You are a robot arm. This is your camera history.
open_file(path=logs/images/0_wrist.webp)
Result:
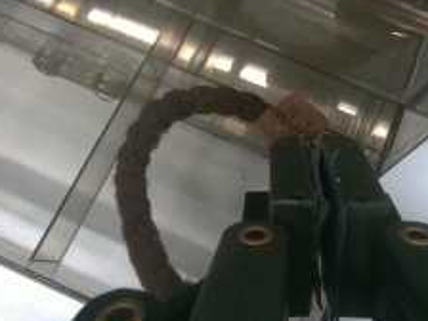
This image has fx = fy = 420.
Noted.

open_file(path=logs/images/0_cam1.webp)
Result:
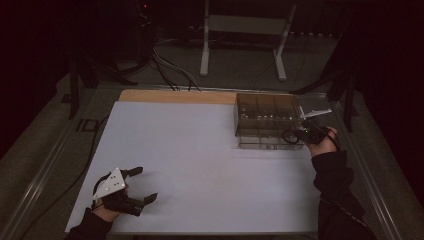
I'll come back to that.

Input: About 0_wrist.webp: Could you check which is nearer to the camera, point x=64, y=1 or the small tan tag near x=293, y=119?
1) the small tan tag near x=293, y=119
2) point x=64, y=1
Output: 1
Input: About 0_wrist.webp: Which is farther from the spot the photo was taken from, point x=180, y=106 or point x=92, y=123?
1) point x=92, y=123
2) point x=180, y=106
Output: 1
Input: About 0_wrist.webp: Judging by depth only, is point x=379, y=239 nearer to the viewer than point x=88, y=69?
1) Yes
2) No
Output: 1
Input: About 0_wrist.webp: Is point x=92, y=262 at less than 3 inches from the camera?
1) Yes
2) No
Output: 2
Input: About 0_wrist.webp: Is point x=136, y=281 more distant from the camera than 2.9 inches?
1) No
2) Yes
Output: 2
